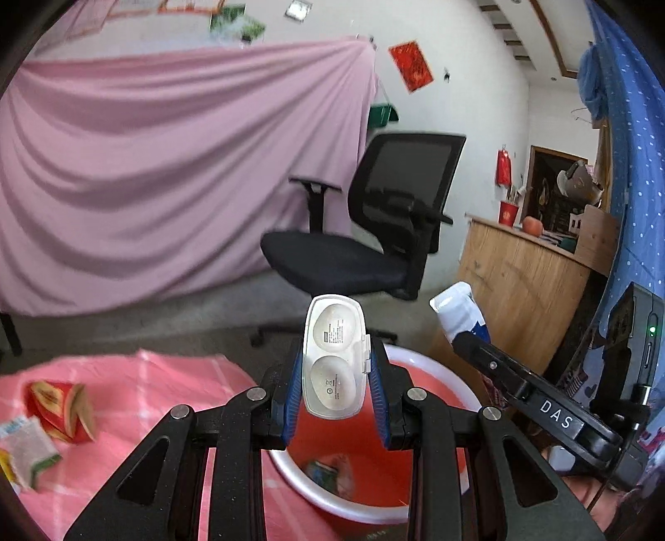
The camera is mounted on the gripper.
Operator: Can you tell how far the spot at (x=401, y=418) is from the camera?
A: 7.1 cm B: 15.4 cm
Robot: A
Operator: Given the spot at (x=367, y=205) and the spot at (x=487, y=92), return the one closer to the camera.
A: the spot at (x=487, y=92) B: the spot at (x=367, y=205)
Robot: B
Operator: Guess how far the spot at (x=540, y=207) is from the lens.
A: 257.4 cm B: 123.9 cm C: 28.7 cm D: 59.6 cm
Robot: A
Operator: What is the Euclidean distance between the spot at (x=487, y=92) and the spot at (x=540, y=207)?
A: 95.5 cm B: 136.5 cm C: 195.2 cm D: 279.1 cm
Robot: C
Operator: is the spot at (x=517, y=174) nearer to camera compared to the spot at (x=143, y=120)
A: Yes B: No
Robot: B
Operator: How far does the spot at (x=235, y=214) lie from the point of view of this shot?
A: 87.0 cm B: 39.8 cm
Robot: A
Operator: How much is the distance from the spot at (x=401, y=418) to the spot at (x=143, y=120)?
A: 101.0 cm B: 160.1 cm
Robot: A
